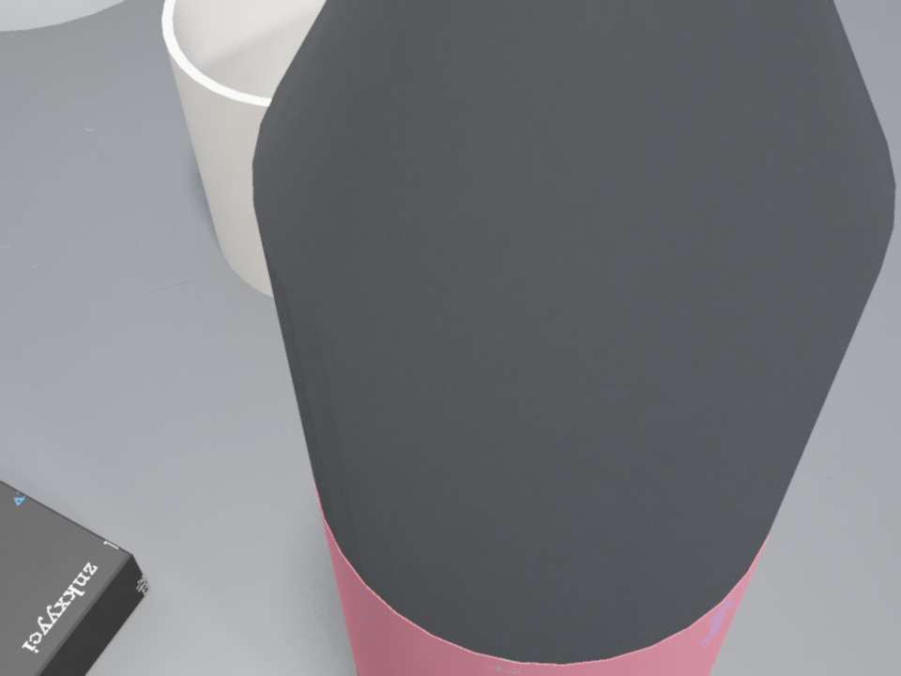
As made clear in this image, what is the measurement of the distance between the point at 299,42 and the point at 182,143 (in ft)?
0.236

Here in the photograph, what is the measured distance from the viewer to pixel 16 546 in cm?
36.6

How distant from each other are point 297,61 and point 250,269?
0.940ft

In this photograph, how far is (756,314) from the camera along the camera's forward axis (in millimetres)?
145

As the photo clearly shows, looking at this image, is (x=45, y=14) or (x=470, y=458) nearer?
(x=470, y=458)

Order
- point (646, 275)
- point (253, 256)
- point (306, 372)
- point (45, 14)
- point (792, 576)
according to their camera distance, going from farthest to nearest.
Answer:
point (45, 14)
point (253, 256)
point (792, 576)
point (306, 372)
point (646, 275)

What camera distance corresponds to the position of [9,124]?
0.505 m

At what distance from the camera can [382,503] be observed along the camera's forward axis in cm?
18.3

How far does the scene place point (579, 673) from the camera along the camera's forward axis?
0.702ft

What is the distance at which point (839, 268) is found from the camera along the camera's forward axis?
151 millimetres

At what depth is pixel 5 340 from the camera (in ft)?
1.451

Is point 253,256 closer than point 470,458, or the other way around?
point 470,458

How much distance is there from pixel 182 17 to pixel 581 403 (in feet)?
0.985

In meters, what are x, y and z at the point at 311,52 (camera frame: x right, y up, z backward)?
(-0.018, 0.036, -0.157)

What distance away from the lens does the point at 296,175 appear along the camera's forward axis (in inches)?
6.13

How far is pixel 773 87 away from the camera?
5.32 inches

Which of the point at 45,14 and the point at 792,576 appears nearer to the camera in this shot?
the point at 792,576

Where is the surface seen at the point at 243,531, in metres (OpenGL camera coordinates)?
(-0.066, -0.062, -0.397)

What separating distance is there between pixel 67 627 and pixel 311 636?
0.071m

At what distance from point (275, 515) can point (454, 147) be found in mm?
281

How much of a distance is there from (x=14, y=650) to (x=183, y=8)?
205 mm

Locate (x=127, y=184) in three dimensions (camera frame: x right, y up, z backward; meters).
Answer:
(-0.126, 0.060, -0.484)

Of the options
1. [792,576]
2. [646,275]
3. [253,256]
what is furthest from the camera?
[253,256]
